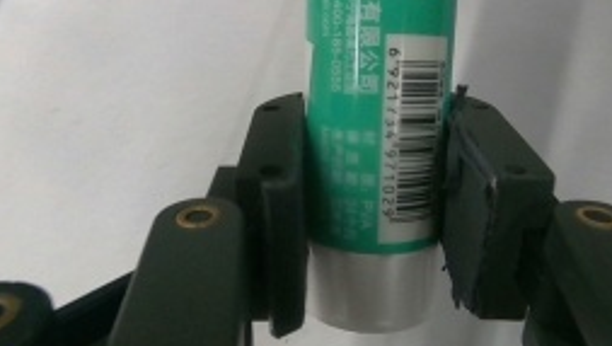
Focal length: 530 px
**Question:** Give a pixel on the green glue stick, and its distance along the optical axis in mm.
**Answer:** x=378, y=105, 79 mm

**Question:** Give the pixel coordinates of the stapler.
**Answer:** I can't spot any stapler.

